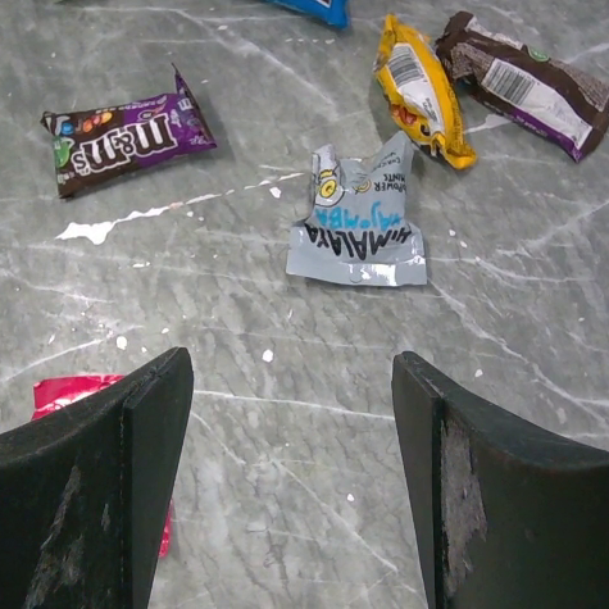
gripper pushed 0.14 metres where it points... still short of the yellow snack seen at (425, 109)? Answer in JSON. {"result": true}
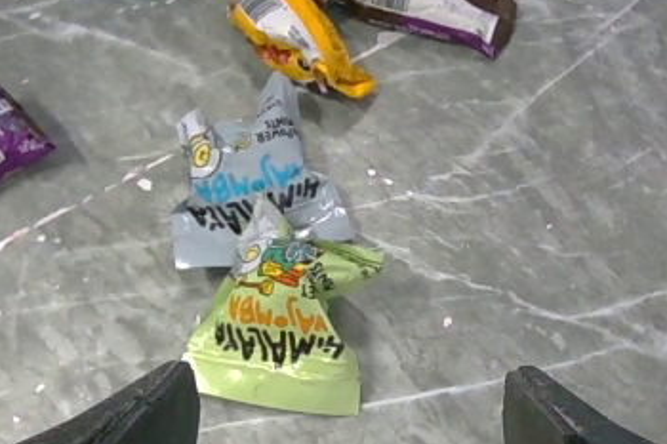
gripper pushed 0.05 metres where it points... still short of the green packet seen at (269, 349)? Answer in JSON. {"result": true}
